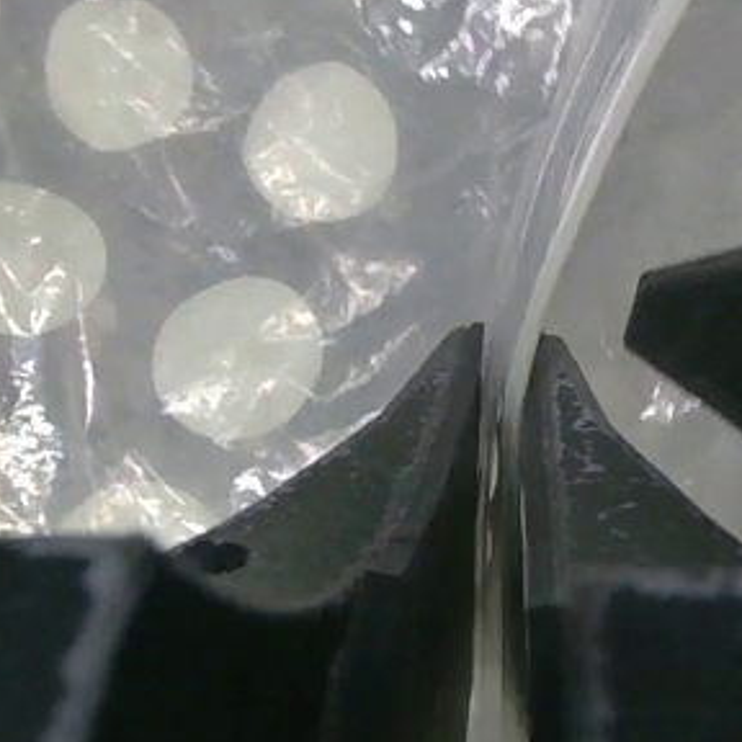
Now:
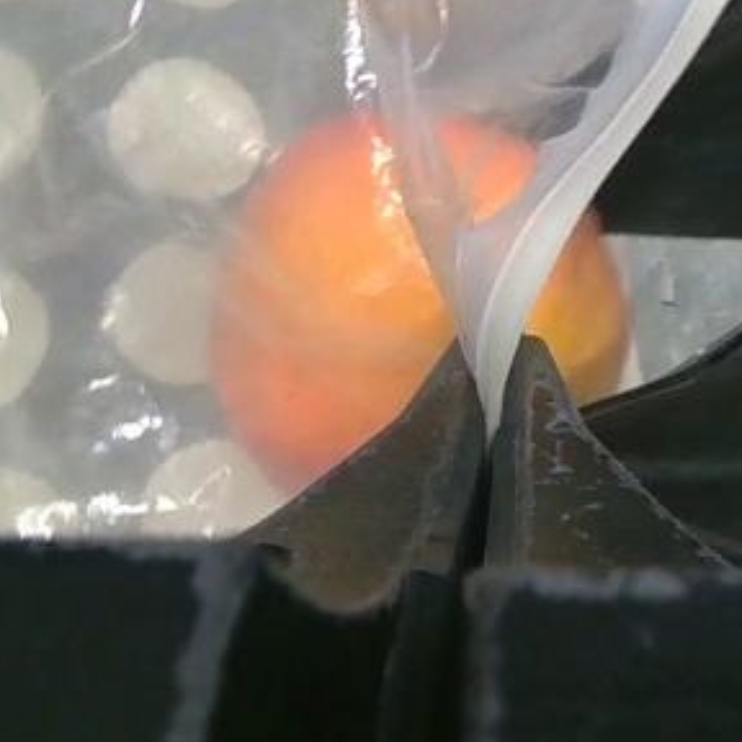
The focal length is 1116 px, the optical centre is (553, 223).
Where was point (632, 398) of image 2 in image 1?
moved
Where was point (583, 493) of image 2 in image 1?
on the gripper
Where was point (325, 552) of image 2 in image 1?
on the gripper
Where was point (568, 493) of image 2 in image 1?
on the gripper
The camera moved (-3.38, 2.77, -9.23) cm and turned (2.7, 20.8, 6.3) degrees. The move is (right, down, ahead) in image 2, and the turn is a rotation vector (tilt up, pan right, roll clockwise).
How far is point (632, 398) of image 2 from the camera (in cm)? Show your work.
In image 1: it moved, so can't triangulate
Depth ≈ 15.7 cm
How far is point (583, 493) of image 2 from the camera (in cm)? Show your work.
In image 1: it moves with the camera, so can't triangulate
Depth ≈ 9.0 cm
